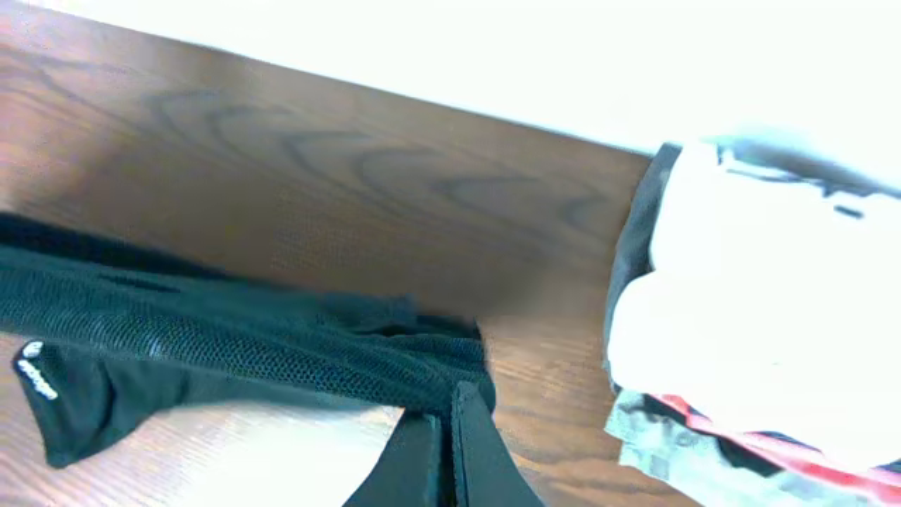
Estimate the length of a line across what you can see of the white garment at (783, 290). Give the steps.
Actual size: about 18.6 cm
Edge pixels: (744, 430), (814, 185)
Size in pixels = sqrt((814 - 744)^2 + (430 - 185)^2) = 255 px
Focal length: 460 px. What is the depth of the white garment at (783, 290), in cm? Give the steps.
Depth = focal length * actual size / size in pixels = 460 * 18.6 / 255 = 33.6 cm
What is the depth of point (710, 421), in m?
0.333
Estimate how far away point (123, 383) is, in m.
0.463
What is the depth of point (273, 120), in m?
0.560
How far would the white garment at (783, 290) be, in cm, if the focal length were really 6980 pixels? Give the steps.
Depth = focal length * actual size / size in pixels = 6980 * 18.6 / 255 = 509.1 cm
